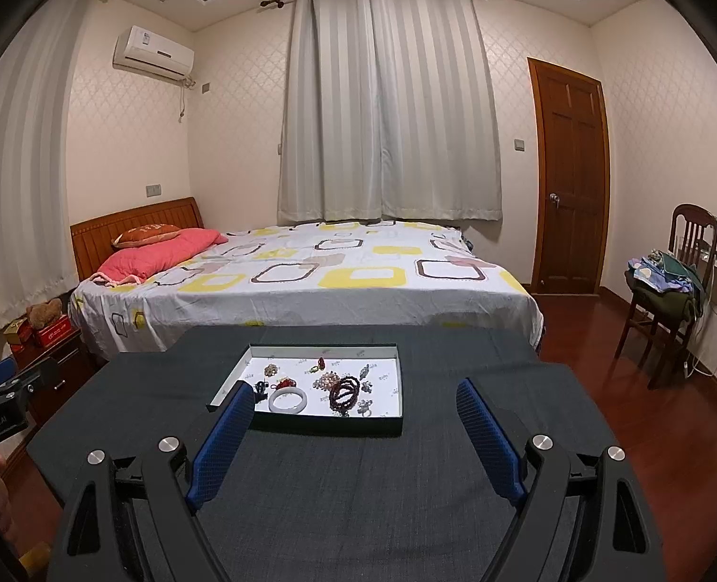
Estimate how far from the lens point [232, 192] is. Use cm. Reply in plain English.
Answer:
About 217 centimetres from the camera.
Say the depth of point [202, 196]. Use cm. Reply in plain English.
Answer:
220 centimetres or so.
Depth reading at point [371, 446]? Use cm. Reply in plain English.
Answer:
It's roughly 38 centimetres from the lens.
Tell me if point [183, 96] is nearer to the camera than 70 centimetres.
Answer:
No
